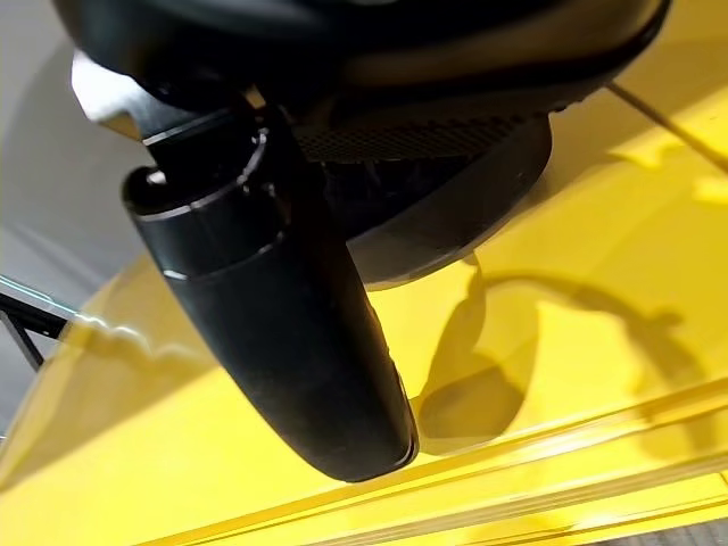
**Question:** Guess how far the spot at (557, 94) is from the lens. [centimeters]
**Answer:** around 5 cm

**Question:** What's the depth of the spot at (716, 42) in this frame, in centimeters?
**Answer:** around 16 cm

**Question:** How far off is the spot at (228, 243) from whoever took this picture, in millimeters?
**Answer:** around 57 mm

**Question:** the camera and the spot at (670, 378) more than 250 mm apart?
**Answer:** no

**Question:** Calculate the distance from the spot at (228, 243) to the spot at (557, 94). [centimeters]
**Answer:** around 6 cm

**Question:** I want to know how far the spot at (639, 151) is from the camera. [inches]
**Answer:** around 6 in

